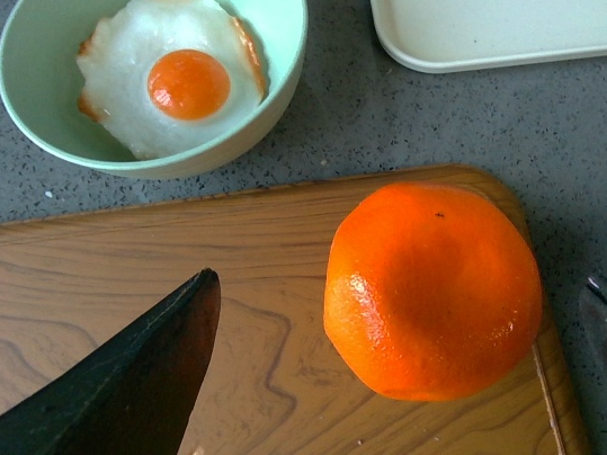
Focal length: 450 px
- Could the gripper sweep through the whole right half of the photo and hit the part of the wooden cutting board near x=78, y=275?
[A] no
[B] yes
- A
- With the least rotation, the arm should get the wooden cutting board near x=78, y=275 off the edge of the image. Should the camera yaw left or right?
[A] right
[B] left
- A
